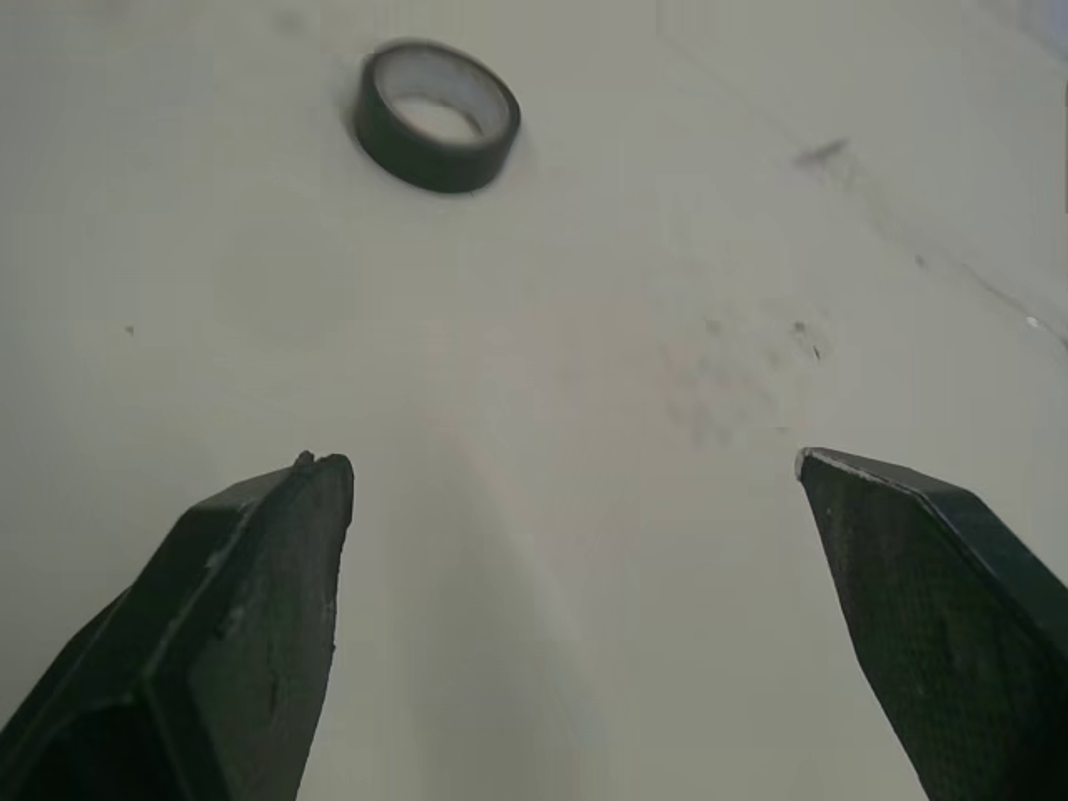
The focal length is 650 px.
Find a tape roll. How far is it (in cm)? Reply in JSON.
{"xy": [403, 70], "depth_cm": 20.0}
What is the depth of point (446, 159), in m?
0.19
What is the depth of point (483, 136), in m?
0.21
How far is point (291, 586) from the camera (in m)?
0.07
